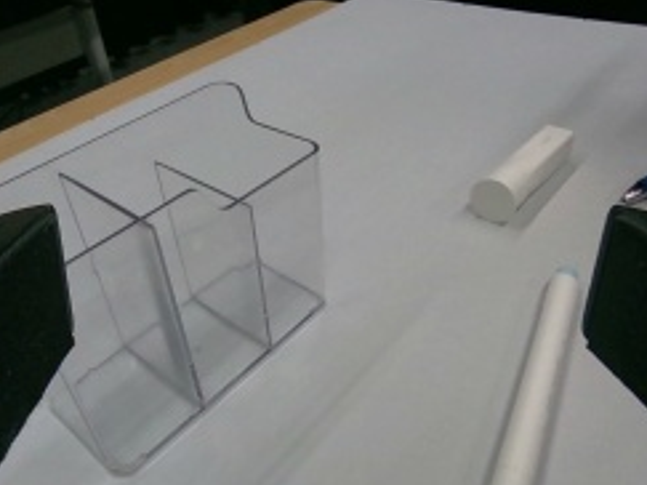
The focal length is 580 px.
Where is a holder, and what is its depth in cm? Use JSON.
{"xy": [185, 195], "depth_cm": 18.6}
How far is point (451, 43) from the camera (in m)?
0.541
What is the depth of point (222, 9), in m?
2.764
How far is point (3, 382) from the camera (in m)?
0.076
